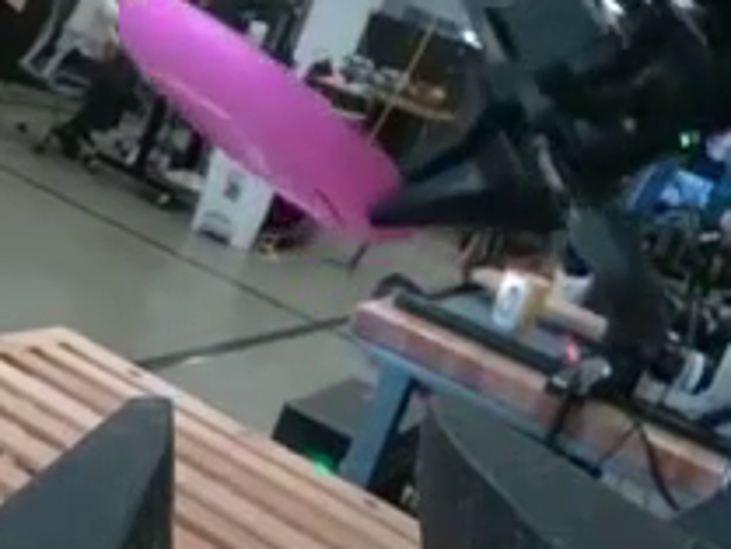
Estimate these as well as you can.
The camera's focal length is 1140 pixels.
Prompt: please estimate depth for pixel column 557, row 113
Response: 488 millimeters or so.

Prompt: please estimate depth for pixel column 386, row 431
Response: 1999 millimeters or so.

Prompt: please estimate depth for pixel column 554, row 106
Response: 487 millimeters or so.

